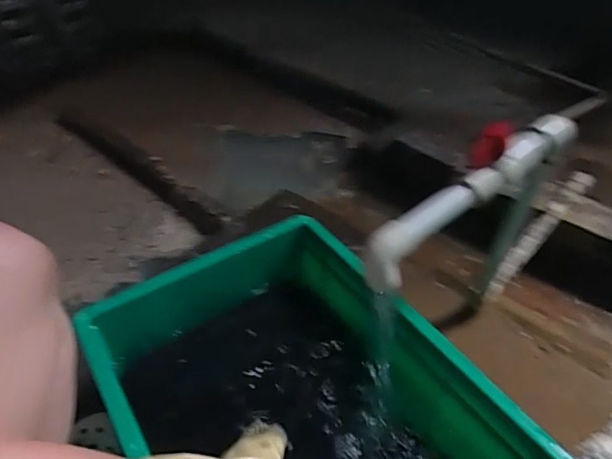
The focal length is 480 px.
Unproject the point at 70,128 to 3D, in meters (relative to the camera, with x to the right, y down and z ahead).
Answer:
(-0.669, -0.287, 1.362)

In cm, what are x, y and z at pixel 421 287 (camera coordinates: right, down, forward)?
(22.3, 11.1, 92.4)

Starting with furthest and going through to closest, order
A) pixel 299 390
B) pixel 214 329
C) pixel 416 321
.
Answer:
pixel 214 329, pixel 299 390, pixel 416 321

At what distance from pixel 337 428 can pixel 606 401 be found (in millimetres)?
490

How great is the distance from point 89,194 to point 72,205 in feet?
0.167

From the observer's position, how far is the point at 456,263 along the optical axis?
105.3 cm

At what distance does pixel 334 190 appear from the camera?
1306 millimetres

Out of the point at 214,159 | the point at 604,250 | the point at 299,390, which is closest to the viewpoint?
the point at 299,390

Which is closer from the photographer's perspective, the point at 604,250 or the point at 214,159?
the point at 604,250

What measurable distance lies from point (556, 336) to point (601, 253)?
0.190 metres

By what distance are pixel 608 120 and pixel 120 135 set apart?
4.441ft

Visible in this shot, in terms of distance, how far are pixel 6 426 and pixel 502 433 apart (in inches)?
19.28

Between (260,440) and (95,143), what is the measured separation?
1041 millimetres

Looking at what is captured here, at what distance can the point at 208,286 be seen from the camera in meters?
0.688

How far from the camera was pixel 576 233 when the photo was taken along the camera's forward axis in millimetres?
957

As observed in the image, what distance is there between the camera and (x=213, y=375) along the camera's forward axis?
649mm

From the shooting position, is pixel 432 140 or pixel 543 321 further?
pixel 432 140

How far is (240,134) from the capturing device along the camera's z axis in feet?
4.851

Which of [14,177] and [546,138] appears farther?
[14,177]

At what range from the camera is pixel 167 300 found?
654mm

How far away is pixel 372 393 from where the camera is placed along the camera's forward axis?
24.77 inches

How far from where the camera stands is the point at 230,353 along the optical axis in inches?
26.68

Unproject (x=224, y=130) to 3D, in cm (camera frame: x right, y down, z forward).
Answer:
(-25.8, -31.4, 152.0)
